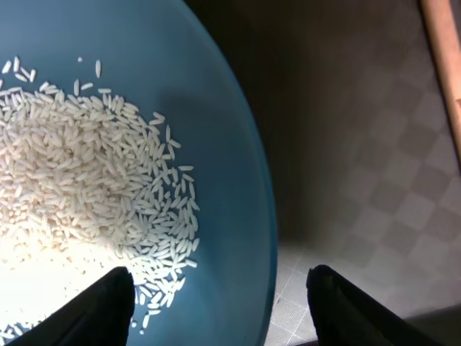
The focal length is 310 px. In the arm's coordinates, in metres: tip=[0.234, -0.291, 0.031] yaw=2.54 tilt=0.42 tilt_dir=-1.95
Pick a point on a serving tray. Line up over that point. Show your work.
Serving tray: pixel (359, 163)
Going straight down, the gripper lands at: (220, 261)
Offset right in the image ≈ 0.054 m
Offset up in the image ≈ 0.037 m
Image right, in the arm's axes = (cos(yaw), sin(yaw)) = (cos(2.54), sin(2.54)) = (-0.824, 0.566)
Image up, in the arm's axes = (-sin(yaw), cos(yaw)) = (-0.566, -0.824)
Move = offset right × image right + offset up × image up = 0.054 × (-0.824, 0.566) + 0.037 × (-0.566, -0.824) = (-0.065, 0.000) m
Target = tip + move = (0.234, -0.291) + (-0.065, 0.000) = (0.169, -0.291) m
Length of the move = √((-0.065)² + 0.000²) = 0.065 m
Lined up already (within 0.02 m)? 0.065 ≥ 0.02, so no
